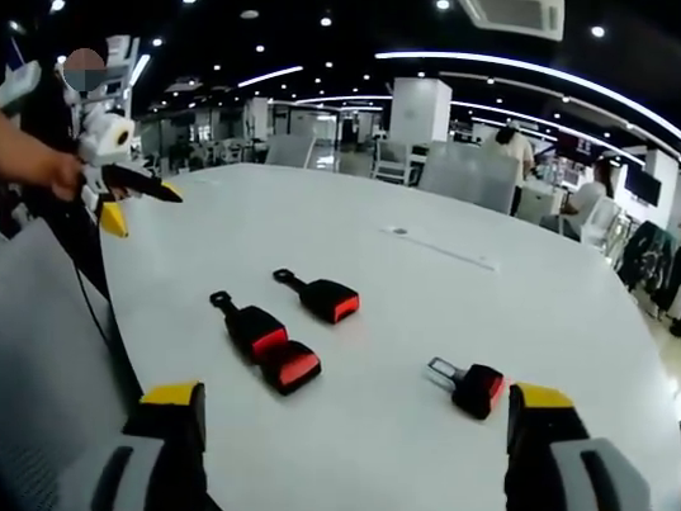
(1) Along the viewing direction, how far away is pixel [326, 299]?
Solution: About 326 mm.
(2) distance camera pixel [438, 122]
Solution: About 4448 mm.
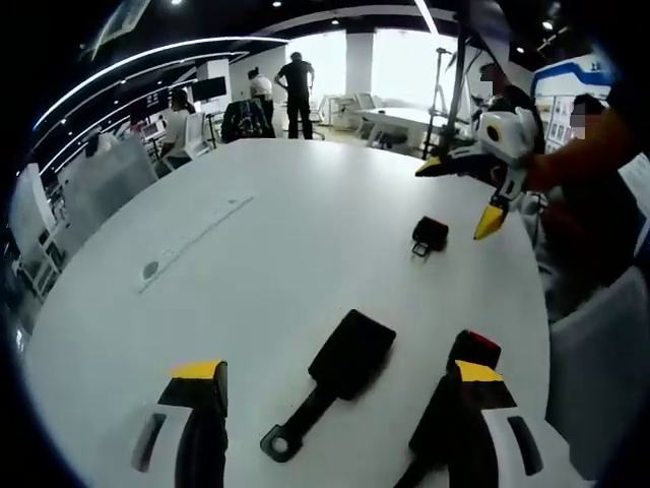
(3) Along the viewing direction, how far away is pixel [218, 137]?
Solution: About 2079 mm.
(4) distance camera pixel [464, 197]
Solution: About 414 mm.
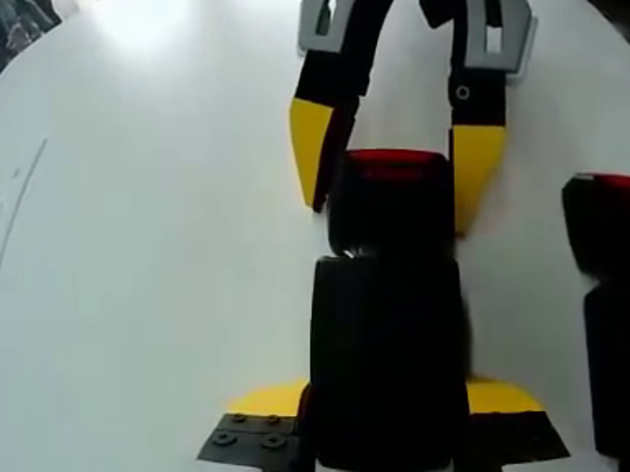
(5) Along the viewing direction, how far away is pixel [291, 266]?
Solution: About 152 mm.
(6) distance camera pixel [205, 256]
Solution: About 163 mm.
